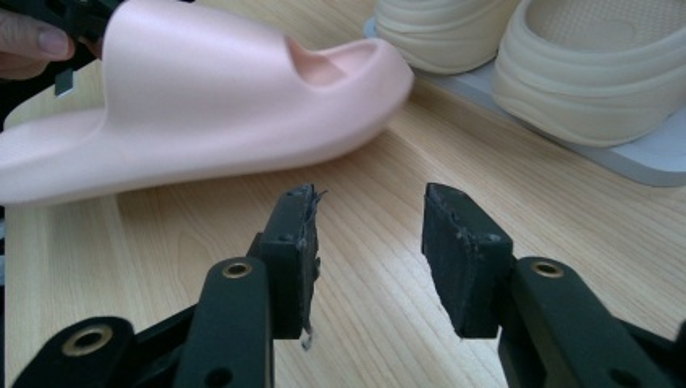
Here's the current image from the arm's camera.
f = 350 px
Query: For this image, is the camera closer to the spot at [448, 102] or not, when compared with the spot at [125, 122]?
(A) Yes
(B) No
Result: (B) No
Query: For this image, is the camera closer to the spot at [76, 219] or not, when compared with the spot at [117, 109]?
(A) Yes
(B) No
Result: (B) No
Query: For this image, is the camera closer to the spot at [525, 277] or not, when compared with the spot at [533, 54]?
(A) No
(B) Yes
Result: (B) Yes
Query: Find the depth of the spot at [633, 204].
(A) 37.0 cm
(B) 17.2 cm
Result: (B) 17.2 cm
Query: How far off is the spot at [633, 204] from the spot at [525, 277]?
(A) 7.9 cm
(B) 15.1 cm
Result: (B) 15.1 cm
